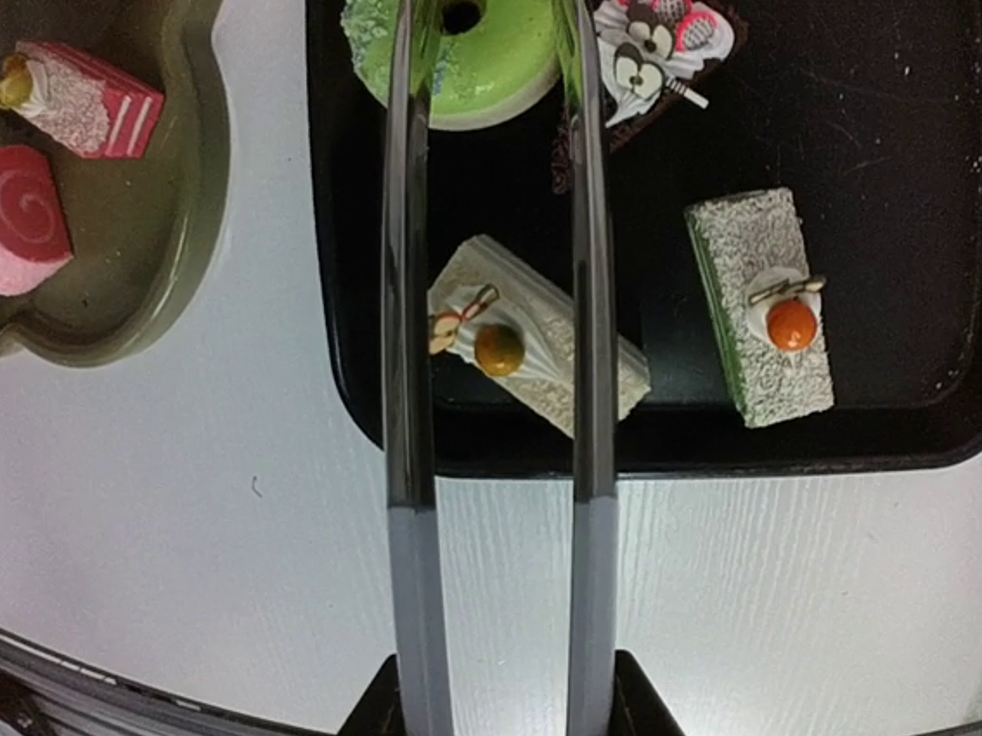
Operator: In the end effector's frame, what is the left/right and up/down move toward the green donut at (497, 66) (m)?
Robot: Move the gripper 0.003 m left and 0.098 m up.
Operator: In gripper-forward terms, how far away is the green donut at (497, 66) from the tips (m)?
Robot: 0.103 m along the approach axis.
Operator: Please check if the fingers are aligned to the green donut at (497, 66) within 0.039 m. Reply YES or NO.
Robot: NO
